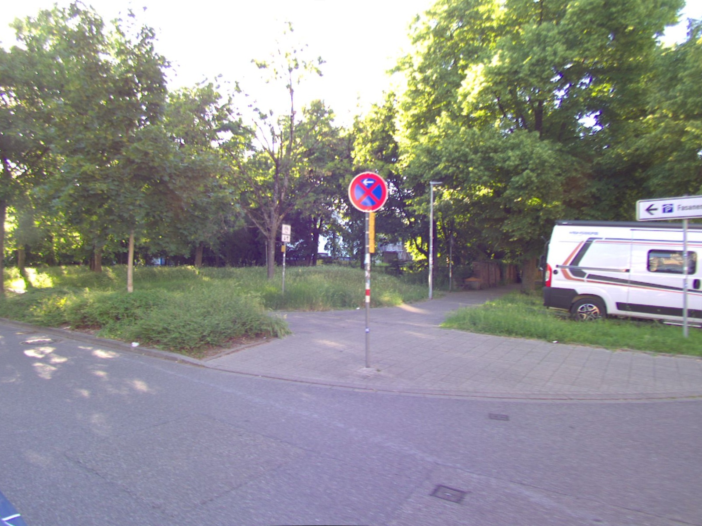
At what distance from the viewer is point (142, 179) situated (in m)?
10.5

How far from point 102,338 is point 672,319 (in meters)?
12.6

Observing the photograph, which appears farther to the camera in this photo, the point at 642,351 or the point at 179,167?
the point at 179,167

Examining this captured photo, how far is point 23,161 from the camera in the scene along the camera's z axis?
1544cm

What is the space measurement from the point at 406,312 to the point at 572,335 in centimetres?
551

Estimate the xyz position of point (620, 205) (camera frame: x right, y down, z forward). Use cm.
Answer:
(1138, -236, 1934)

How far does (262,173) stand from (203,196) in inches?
715

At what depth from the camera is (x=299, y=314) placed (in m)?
13.5

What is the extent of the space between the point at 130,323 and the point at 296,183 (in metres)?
25.8

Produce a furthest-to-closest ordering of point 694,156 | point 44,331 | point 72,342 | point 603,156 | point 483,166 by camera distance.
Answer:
1. point 603,156
2. point 483,166
3. point 694,156
4. point 44,331
5. point 72,342

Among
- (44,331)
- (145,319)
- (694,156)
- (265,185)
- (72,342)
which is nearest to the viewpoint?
(145,319)

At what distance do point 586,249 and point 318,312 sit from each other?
7541 mm

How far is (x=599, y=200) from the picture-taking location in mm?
18284

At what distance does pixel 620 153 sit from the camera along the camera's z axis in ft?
54.0

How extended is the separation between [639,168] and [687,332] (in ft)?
34.5

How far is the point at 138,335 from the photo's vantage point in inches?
327

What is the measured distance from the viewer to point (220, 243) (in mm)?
33275

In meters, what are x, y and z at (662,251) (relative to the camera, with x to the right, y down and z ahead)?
(7.14, -0.26, 10.56)

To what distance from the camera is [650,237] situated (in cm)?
1072

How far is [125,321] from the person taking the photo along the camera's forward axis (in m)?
9.53

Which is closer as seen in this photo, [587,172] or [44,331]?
[44,331]

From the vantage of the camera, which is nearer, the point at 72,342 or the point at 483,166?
the point at 72,342

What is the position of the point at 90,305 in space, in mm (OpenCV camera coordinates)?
(-6169, 983, 9972)
